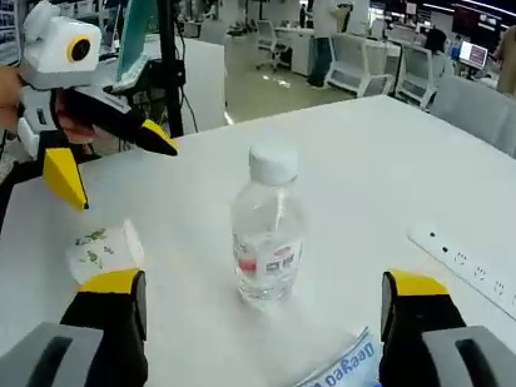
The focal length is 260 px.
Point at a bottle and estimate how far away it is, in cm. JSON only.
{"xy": [267, 208], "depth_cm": 17.6}
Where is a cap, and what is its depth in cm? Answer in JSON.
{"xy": [273, 160], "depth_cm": 16.2}
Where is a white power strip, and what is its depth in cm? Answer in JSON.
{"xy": [437, 246], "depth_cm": 30.0}
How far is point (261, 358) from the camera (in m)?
0.190
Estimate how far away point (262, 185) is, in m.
0.175
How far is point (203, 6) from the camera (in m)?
4.758
